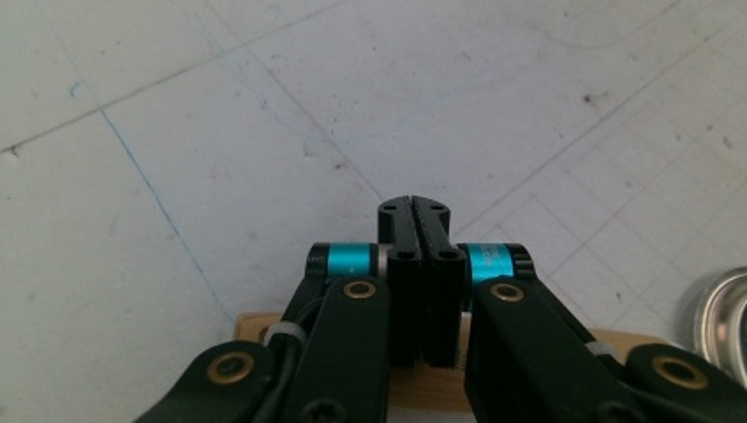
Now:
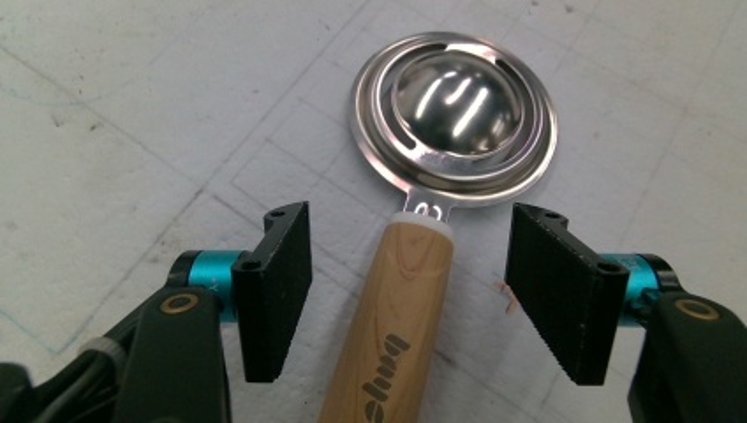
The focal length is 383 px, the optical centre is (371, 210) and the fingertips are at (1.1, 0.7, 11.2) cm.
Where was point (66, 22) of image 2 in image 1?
[330, 70]
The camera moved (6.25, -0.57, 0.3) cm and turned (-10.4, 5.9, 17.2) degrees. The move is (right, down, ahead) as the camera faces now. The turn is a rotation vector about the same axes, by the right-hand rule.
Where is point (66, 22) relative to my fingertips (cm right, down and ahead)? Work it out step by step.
Same point in image 1: (330, 70)
Lens distortion: small
Corrected for the turn = (330, 70) rotated by (10.4, -5.9, -17.2) degrees = (229, 9)
Parallax in x = 229 − 66 = 163 px
Pixels from centre = 229 − 371 = -142 px
Depth = (focal length × move right − pixels from centre × move ahead) / parallax = (383 × 6.25 − (-142) × 0.3) / 163 = (2393.75 − (-42.6)) / 163 = 2436.35 / 163 = 14.9 cm
Right of the camera ≈ -12.0 cm
Down from the camera ≈ -7.4 cm
From the fingertips = (right, down, depth) − fingertips = (-12.0, -7.4, 14.9) − (1.1, 0.7, 11.2) = (-13.1, -8.1, 3.7) cm
If I closed now, would that point be between the fingertips? no
